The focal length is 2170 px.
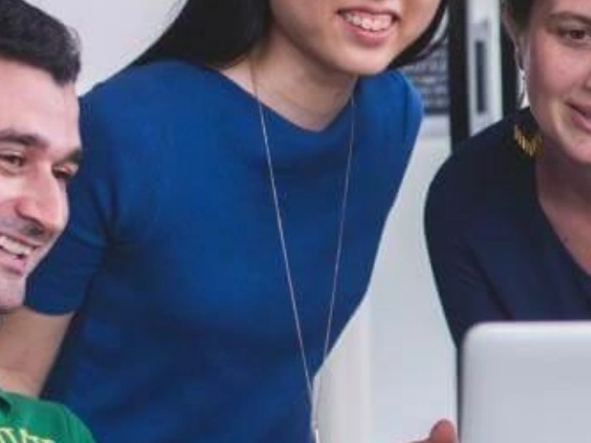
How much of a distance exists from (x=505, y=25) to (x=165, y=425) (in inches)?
22.8

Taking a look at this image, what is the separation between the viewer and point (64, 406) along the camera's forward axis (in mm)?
2026

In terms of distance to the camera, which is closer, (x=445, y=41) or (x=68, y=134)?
(x=68, y=134)

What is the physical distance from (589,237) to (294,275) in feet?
1.05

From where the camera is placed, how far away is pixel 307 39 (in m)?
2.19

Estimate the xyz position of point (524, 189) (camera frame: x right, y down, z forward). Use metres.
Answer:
(0.25, -0.03, 2.33)

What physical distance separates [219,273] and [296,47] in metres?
0.25

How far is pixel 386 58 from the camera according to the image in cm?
220

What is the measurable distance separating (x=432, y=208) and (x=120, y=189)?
40 cm

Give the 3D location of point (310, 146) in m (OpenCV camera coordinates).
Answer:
(0.02, -0.08, 2.27)

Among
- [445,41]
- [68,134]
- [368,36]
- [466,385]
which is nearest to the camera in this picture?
[466,385]

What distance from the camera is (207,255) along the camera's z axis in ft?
7.22

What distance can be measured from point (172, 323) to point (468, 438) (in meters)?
0.97

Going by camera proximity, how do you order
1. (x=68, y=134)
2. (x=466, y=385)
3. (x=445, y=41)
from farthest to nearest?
(x=445, y=41) → (x=68, y=134) → (x=466, y=385)

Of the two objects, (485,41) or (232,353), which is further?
(485,41)

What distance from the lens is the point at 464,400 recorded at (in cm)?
126

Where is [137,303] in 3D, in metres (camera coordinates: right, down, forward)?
(-0.16, 0.08, 2.18)

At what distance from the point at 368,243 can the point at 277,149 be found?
210 mm

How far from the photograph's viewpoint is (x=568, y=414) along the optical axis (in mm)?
1252

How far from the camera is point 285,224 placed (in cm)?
227

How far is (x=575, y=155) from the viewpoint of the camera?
7.12 ft

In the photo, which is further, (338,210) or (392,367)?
(392,367)

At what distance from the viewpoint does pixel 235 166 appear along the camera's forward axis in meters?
2.22
